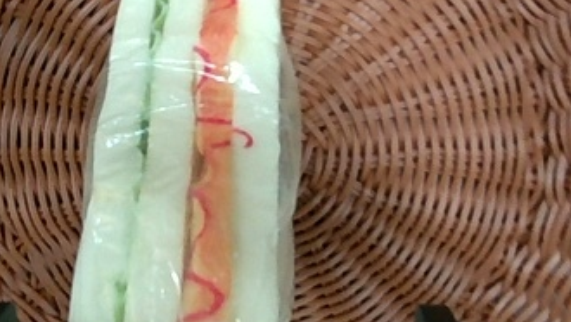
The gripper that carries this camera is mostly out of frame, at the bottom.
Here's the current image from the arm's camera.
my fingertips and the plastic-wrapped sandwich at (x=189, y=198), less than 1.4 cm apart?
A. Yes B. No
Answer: B
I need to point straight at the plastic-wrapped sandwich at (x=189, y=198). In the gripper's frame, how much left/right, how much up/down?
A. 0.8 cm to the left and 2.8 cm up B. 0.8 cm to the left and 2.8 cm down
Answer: A
